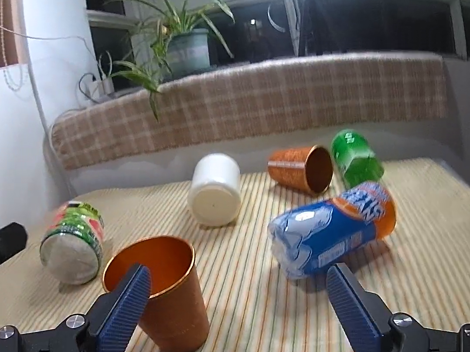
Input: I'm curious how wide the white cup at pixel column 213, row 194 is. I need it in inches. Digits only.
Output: 2.5
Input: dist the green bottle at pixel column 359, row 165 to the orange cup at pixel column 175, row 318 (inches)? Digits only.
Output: 12.1
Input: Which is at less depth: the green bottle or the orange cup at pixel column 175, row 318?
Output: orange cup
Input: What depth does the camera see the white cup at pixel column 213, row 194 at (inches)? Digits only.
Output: 13.1
